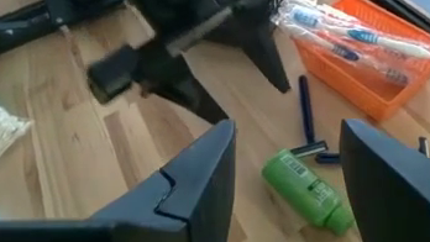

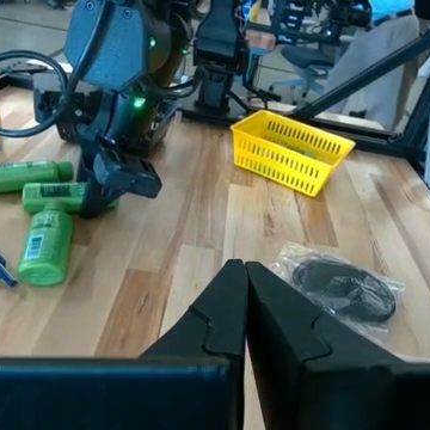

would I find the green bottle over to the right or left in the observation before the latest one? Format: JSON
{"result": "right"}
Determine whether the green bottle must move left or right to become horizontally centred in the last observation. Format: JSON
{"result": "right"}
